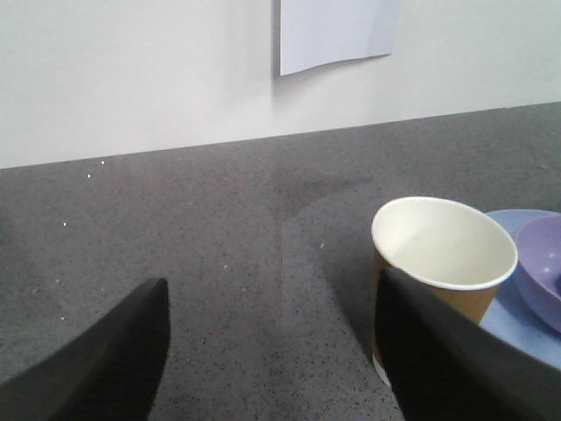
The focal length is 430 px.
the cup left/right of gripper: right
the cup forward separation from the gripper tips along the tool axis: 19.0 cm
